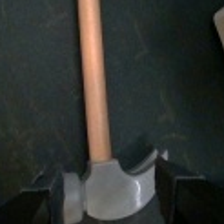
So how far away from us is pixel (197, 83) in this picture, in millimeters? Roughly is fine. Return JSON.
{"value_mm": 210}
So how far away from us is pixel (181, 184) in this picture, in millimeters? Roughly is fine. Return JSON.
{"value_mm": 117}
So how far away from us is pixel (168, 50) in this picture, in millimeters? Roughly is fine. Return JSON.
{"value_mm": 206}
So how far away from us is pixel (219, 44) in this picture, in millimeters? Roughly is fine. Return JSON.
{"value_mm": 216}
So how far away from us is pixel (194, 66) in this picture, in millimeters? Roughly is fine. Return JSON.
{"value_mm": 210}
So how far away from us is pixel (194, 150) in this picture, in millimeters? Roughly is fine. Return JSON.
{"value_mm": 207}
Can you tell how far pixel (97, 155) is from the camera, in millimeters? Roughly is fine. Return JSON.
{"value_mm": 176}
